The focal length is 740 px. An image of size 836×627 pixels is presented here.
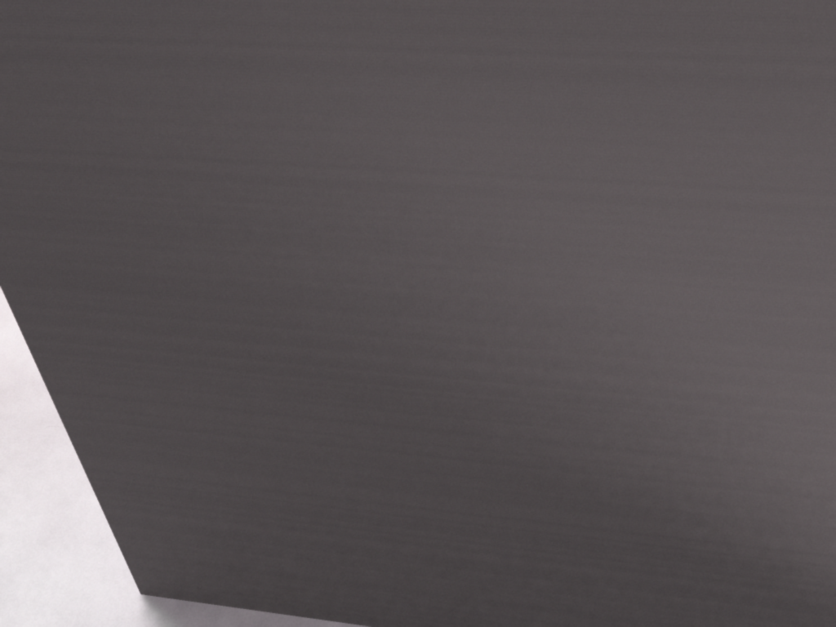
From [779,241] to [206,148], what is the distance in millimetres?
108

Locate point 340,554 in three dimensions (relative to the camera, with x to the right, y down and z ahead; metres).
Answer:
(-0.023, 0.071, 0.218)

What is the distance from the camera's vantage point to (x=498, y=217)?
0.140m

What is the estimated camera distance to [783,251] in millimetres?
135

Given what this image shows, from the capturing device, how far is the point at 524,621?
0.224 m

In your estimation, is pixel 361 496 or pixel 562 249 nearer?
pixel 562 249

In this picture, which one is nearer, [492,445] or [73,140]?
[73,140]

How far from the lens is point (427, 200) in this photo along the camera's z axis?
0.140 m

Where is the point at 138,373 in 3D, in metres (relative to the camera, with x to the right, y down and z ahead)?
(-0.069, 0.015, 0.183)

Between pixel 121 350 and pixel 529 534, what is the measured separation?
11.5 centimetres

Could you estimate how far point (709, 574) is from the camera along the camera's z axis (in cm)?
19.6

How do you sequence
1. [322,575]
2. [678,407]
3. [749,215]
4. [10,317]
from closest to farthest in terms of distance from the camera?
[749,215] → [678,407] → [322,575] → [10,317]

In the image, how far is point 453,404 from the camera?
0.566 feet

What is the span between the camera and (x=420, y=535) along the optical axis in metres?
0.206

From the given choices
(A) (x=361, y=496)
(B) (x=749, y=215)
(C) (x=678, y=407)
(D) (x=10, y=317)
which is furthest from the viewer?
(D) (x=10, y=317)

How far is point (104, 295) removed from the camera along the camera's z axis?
16.9cm

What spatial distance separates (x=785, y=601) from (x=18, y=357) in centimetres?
33.2

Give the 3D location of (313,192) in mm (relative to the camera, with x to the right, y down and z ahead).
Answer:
(-20, -24, 143)

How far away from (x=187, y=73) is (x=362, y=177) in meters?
0.036

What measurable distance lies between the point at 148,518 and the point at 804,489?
0.179 metres

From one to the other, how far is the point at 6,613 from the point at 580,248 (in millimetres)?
229

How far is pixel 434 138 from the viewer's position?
0.132 metres
